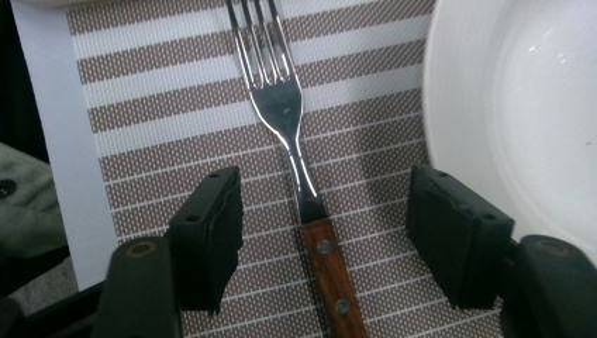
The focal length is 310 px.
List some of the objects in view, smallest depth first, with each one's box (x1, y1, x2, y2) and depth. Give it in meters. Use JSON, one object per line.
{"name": "striped placemat", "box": [68, 0, 500, 337], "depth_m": 0.139}
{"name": "white plate", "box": [424, 0, 597, 263], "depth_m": 0.141}
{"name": "fork with wooden handle", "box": [227, 0, 366, 337], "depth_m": 0.141}

